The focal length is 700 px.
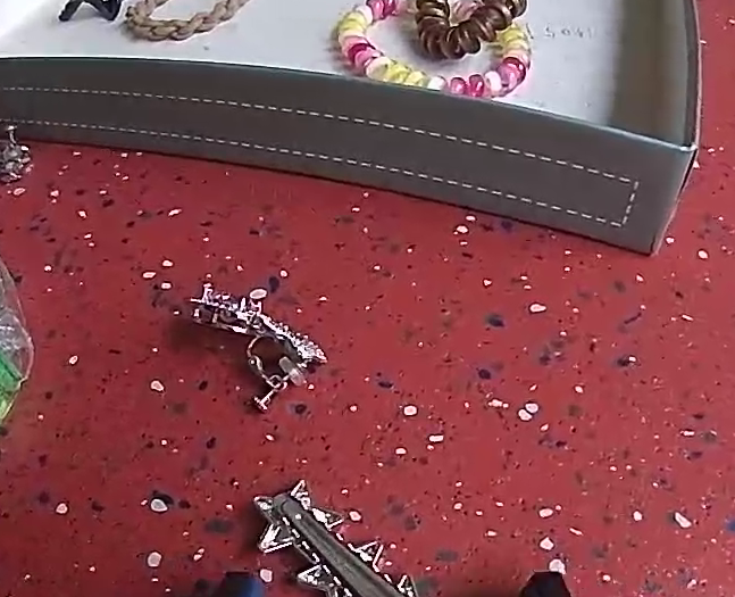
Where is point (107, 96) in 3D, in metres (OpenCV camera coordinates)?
(-0.077, -0.063, 0.195)

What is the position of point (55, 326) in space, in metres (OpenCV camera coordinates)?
(-0.080, 0.005, 0.168)

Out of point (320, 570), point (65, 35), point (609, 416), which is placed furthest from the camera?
point (65, 35)

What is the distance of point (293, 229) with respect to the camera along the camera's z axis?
0.608 ft

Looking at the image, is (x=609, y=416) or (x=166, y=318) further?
(x=166, y=318)

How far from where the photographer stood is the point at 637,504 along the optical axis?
13.2 centimetres

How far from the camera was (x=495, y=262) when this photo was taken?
17.6 centimetres

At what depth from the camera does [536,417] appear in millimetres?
147

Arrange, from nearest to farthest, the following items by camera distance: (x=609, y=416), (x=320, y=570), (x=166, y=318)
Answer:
1. (x=320, y=570)
2. (x=609, y=416)
3. (x=166, y=318)

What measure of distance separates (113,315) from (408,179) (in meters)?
0.084

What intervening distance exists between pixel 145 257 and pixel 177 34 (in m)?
0.113

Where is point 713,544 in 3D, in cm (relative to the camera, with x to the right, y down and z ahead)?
(7.2, 4.9, 12.6)

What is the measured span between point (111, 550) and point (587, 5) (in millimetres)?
264

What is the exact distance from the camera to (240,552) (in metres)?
0.129

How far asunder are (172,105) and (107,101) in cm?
2.4

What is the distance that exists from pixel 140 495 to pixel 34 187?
0.392ft

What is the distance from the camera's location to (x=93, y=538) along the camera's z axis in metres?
0.131

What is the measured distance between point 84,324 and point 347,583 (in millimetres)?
96

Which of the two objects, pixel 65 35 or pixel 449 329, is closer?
pixel 449 329

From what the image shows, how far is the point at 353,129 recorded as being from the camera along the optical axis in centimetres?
17.8

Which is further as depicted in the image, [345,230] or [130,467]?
[345,230]

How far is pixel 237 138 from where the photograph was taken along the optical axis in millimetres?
194

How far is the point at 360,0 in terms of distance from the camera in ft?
0.865
